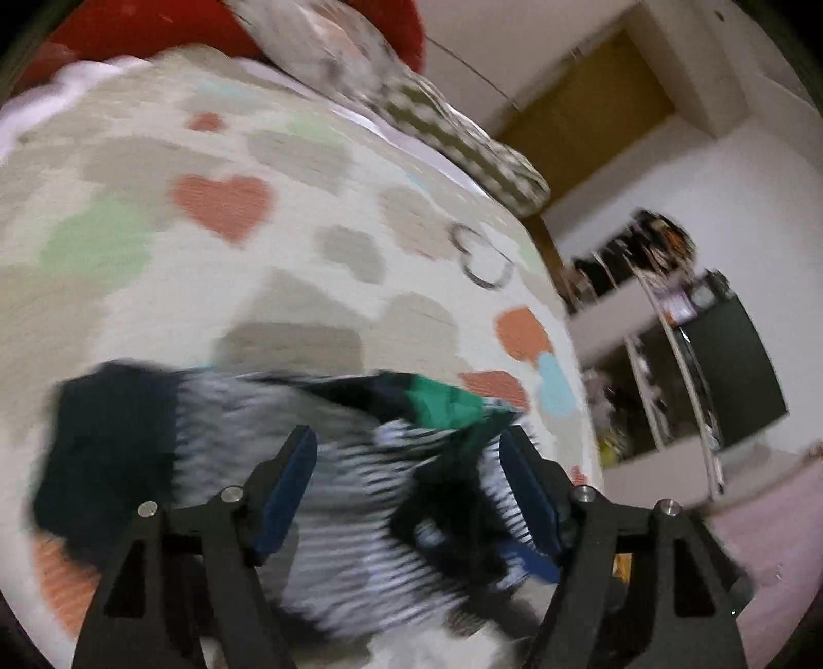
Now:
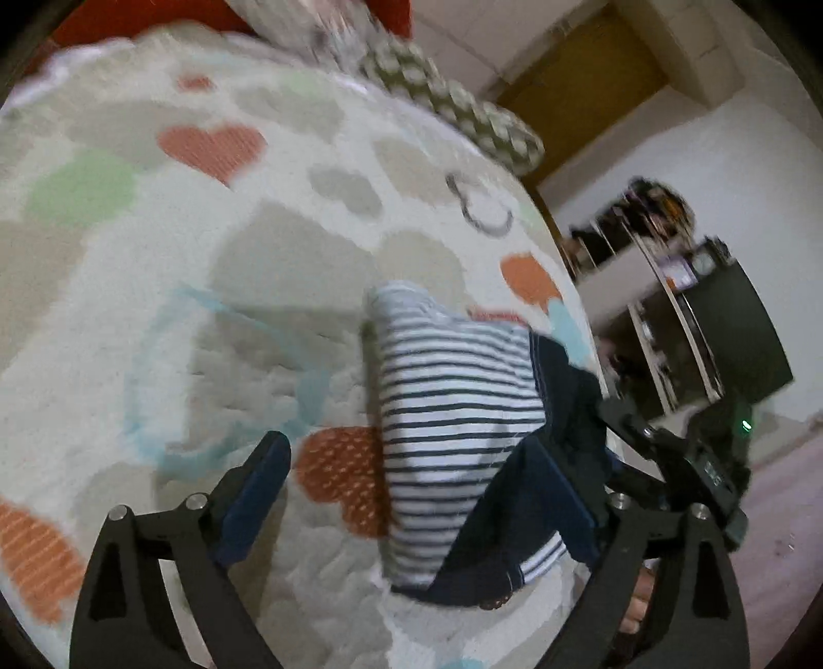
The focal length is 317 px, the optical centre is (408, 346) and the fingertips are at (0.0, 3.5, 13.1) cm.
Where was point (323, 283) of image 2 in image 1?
[325, 356]
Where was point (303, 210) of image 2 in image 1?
[308, 276]
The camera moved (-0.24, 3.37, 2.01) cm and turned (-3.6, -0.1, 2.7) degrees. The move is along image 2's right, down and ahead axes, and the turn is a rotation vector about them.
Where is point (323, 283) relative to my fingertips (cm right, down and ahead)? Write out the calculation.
Same point in image 1: (325, 356)
Lens distortion: small
With the camera's turn undone = (325, 356) rotated by (3.6, 0.1, -2.7) degrees = (326, 340)
Parallax in y = 340 - 283 = 57 px
Pixels from centre = 340 - 346 = -6 px
Depth = (focal length * move down - pixels from centre * move ahead) / parallax = (317 * 3.37 - (-6) * 2.01) / 57 = (1068.29 - (-12.06)) / 57 = 1080.35 / 57 = 19.0 cm
Right of the camera ≈ -5.2 cm
Down from the camera ≈ -3.9 cm
From the fingertips = (right, down, depth) - fingertips = (-5.2, -3.9, 19.0) - (0.0, 3.5, 13.1) = (-5.2, -7.4, 5.9) cm
Between the fingers? no
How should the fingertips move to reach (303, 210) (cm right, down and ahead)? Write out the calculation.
Same point in image 1: (308, 276)
Lens distortion: too large to triangulate
Depth ≈ 19.9 cm
Right of the camera ≈ -7.3 cm
Down from the camera ≈ -9.5 cm
From the fingertips = (right, down, depth) - fingertips = (-7.3, -9.5, 19.9) - (0.0, 3.5, 13.1) = (-7.3, -13.0, 6.8) cm
Between the fingers? no
